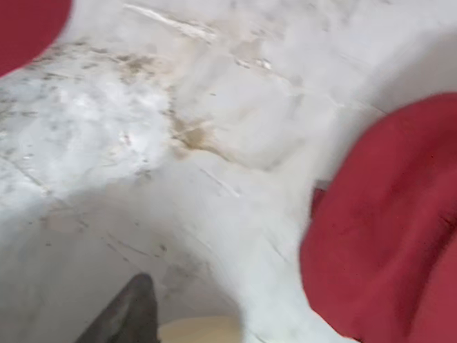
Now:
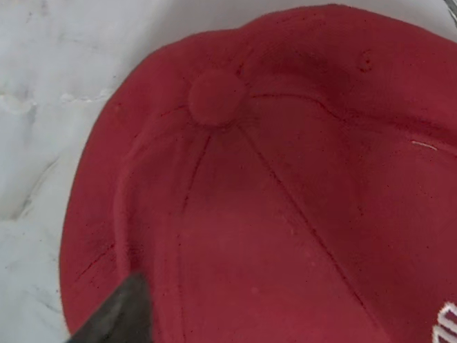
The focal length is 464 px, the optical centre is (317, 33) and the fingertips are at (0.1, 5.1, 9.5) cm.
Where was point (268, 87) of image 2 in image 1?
out of view
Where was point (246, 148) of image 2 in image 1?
out of view
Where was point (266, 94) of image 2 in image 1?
out of view
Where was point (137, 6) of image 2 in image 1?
[394, 50]
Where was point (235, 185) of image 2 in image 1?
out of view
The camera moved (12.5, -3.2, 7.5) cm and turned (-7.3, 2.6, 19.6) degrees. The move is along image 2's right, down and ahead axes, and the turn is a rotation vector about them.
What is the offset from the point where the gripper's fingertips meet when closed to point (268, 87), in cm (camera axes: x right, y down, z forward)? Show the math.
Match in image 1: out of view, so can't triangulate
Estimated depth: about 14.8 cm
Right of the camera = (x - centre x) * depth / focal length = (268 - 317) * 14.8 / 464 = -1.6 cm
Down from the camera = (y - centre y) * depth / focal length = (87 - 33) * 14.8 / 464 = 1.7 cm
From the fingertips = (right, down, depth) - fingertips = (-1.6, 1.7, 14.8) - (0.1, 5.1, 9.5) = (-1.7, -3.4, 5.3) cm
Between the fingers? no
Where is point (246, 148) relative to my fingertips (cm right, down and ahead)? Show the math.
Match in image 1: out of view, so can't triangulate
Estimated depth: about 13.8 cm
Right of the camera: about -2.1 cm
Down from the camera: about 3.2 cm
From the fingertips = (right, down, depth) - fingertips = (-2.1, 3.2, 13.8) - (0.1, 5.1, 9.5) = (-2.2, -1.9, 4.3) cm
Between the fingers? no
